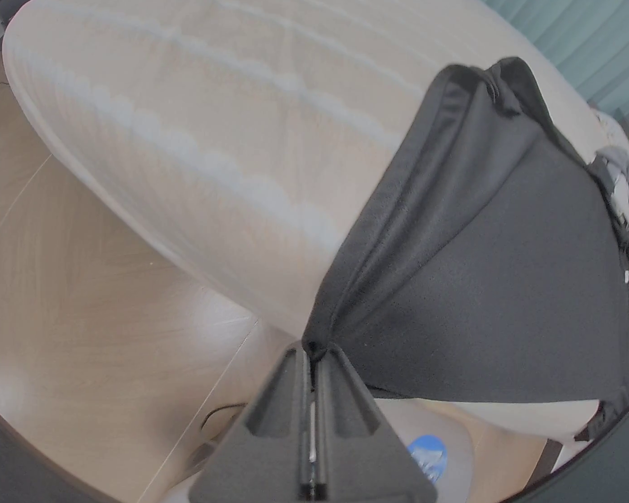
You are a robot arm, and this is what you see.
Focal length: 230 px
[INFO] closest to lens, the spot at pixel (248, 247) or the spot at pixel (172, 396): spot at pixel (248, 247)
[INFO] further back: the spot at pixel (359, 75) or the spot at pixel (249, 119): spot at pixel (359, 75)
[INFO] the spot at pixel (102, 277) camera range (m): 0.420
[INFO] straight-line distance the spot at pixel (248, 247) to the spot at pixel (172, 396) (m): 0.509
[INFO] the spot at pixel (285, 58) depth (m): 0.134
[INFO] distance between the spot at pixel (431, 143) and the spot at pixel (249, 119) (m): 0.122
